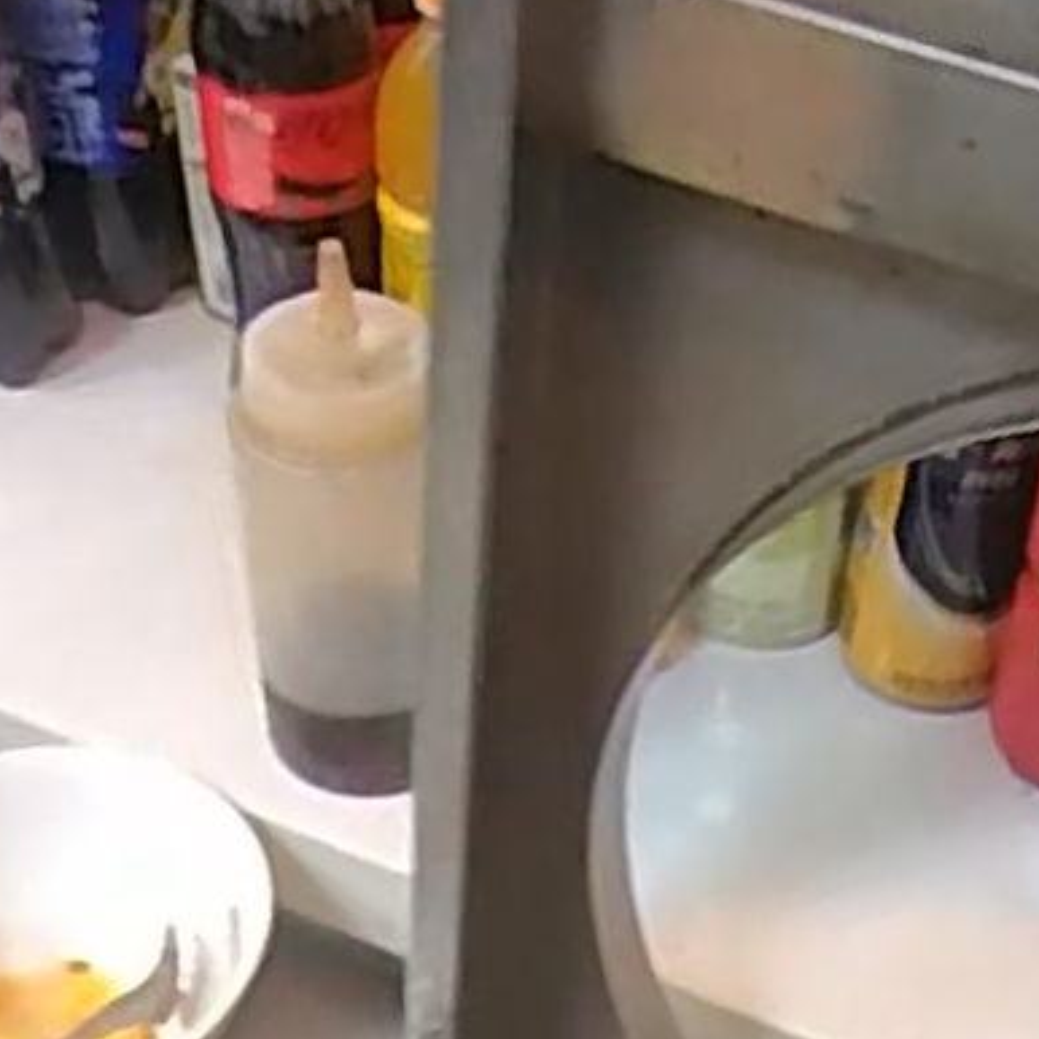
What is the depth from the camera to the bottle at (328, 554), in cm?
59.5
